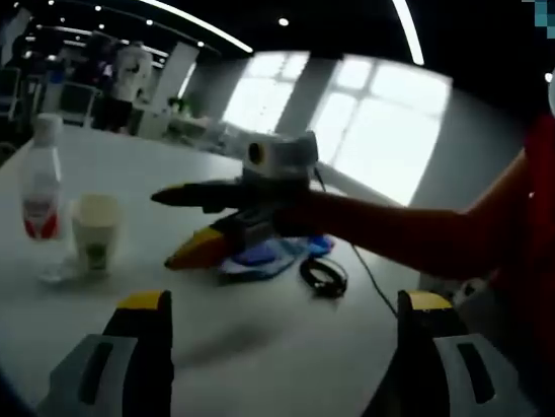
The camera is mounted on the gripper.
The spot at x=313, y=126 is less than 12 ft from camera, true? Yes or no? Yes.
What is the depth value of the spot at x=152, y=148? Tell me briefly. I'd estimate 2.5 ft.
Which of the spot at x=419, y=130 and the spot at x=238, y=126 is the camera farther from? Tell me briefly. That's the spot at x=238, y=126.
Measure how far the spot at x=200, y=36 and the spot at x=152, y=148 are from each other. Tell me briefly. Straight line: 17.0 ft.
